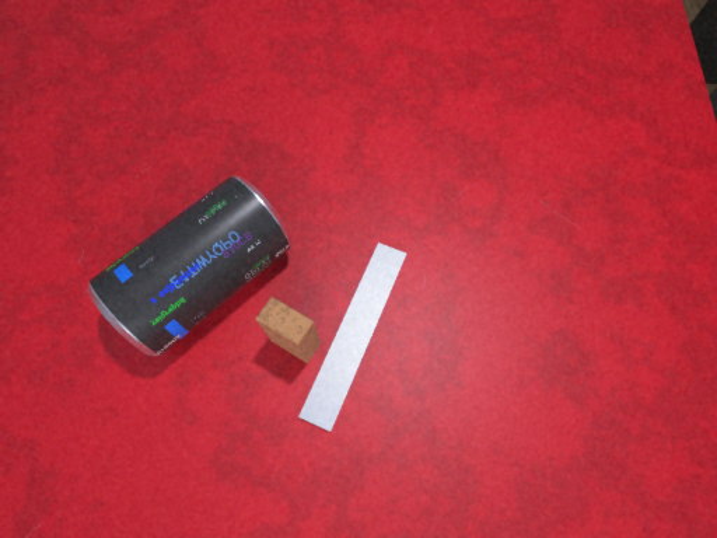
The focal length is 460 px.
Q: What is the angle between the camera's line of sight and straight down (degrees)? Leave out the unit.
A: 23
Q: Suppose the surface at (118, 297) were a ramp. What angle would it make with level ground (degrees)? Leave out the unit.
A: 8
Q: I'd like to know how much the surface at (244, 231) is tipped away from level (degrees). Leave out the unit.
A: 35
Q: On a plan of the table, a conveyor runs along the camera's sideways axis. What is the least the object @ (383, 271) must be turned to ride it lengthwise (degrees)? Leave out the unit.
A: 67
